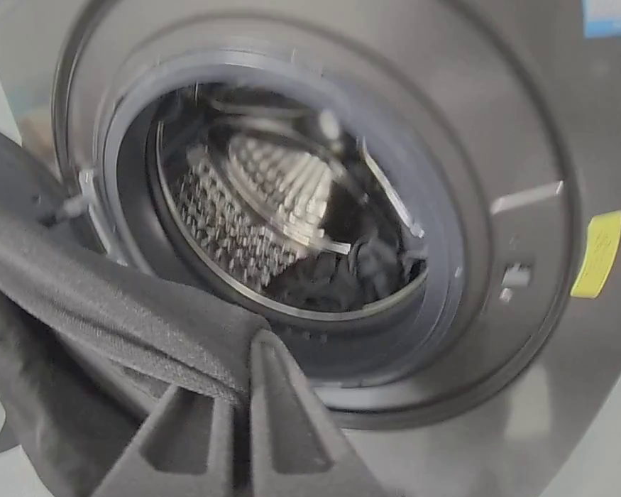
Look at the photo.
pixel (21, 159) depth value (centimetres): 27.8
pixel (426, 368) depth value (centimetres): 31.3
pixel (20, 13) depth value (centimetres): 22.1
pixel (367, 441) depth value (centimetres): 40.6
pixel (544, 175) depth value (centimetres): 18.7
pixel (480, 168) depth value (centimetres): 20.1
